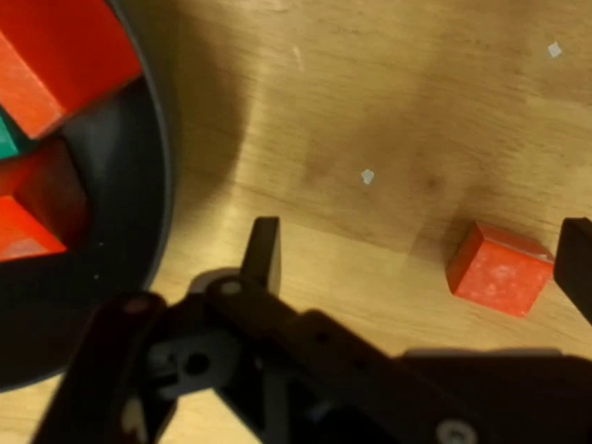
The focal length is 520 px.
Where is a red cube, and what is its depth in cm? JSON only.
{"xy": [502, 271], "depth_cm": 19.8}
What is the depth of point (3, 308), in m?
0.19
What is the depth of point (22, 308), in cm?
18.9
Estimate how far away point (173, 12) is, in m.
0.18
